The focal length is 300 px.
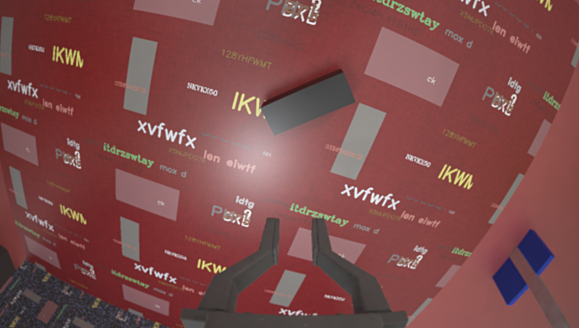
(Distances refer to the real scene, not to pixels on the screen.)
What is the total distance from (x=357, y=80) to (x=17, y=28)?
0.56m

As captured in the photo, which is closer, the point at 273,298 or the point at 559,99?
the point at 559,99

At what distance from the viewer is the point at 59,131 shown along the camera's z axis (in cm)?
40.9

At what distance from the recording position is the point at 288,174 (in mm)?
425

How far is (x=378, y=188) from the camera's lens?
0.43 m

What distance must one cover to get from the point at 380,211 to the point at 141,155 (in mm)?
378

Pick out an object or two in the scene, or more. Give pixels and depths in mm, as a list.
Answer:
- block [308, 102]: 346 mm

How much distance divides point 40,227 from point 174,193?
417mm

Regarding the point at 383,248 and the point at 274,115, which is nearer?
the point at 274,115

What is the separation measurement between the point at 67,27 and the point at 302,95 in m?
0.37

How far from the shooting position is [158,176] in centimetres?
43.7

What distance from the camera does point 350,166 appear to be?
0.41 m

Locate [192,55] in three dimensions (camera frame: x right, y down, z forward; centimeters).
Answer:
(-12.3, -13.9, 35.4)

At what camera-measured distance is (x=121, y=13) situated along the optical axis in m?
0.33

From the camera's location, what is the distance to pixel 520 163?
39.7 cm

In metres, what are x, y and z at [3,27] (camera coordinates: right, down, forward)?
(-0.507, -0.246, 0.320)

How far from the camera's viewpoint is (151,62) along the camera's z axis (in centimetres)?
35.8
